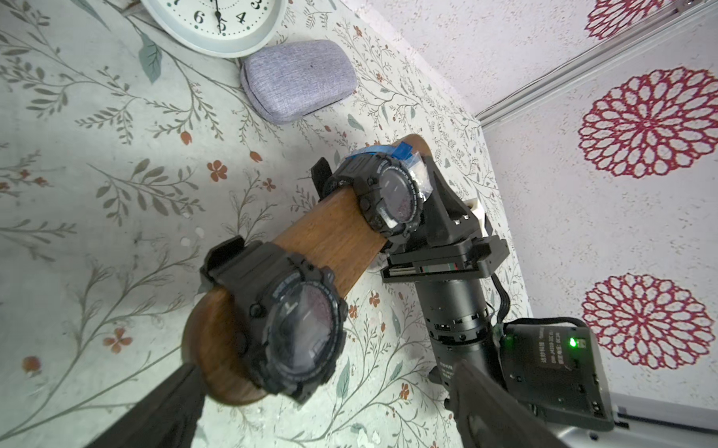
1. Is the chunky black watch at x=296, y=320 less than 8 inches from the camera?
Yes.
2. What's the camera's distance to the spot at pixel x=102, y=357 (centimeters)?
The camera is 12.6 centimeters from the spot at pixel x=102, y=357.
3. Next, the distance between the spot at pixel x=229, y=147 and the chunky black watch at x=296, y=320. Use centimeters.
16.1 centimeters or so.
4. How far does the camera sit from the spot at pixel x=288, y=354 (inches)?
It's roughly 3.8 inches from the lens.
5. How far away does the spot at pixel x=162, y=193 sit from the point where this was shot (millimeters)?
It's 165 millimeters away.
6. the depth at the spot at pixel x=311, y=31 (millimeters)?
I'd say 318 millimeters.
